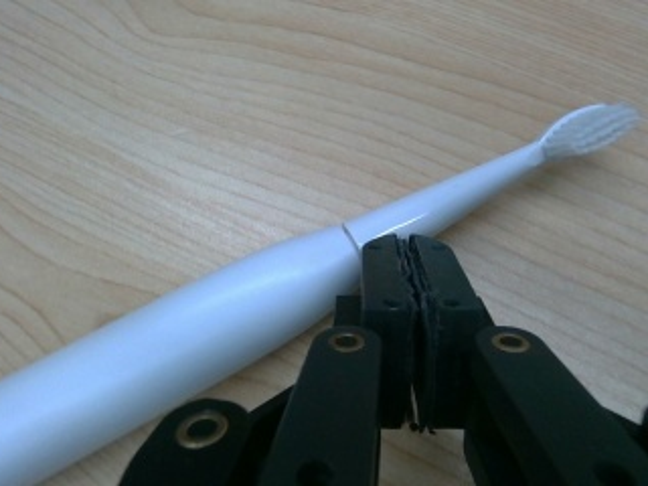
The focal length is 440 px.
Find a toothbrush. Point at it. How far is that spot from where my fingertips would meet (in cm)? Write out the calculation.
Where the fingertips would meet: at (400, 276), depth ≈ 11.2 cm
Toothbrush: at (241, 294), depth ≈ 9.2 cm
Forward = object depth - fingertip depth = 9.2 - 11.2 = -2.0 cm
Right of the fingertips ≈ -3.5 cm
Down from the fingertips ≈ 0.2 cm
Distance = √(forward² + right² + down²) = √((-2.0)² + (-3.5)² + 0.2²) = 4.0 cm
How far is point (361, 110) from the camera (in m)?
0.141
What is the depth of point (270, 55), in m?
0.152
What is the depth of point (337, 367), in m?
0.065
